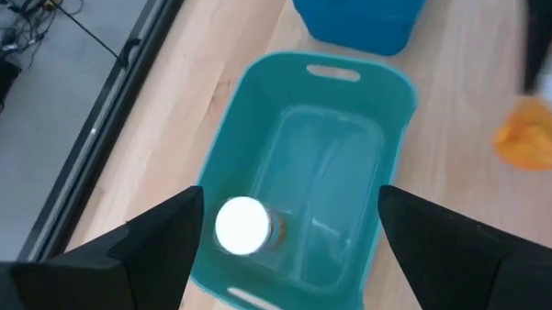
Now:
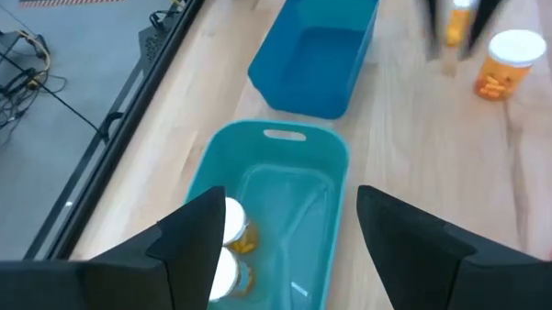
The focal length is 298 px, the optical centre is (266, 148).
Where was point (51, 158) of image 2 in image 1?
[74, 84]
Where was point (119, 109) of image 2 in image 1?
[139, 35]
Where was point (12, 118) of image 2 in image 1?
[32, 41]
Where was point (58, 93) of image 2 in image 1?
[75, 15]
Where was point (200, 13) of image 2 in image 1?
out of view
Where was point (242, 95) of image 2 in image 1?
[279, 20]
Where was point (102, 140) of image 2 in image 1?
[122, 69]
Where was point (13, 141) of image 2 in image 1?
[36, 65]
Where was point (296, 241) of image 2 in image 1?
[334, 196]
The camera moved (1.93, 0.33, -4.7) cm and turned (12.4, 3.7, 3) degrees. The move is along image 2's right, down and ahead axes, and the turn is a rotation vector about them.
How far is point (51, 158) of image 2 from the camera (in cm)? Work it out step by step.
In image 1: (74, 84)
Lens distortion: small
Without the rotation = (74, 84) rotated by (-12.4, -3.7, -3) degrees = (48, 159)
Parallax in x = 48 − 51 = -3 px, too small to triangulate
Depth ≈ 176.8 cm
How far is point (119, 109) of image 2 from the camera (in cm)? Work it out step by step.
In image 1: (139, 35)
Lens distortion: small
Without the rotation = (139, 35) rotated by (-12.4, -3.7, -3) degrees = (119, 109)
Parallax in x = 119 − 119 = 0 px, too small to triangulate
Depth ≈ 181.9 cm
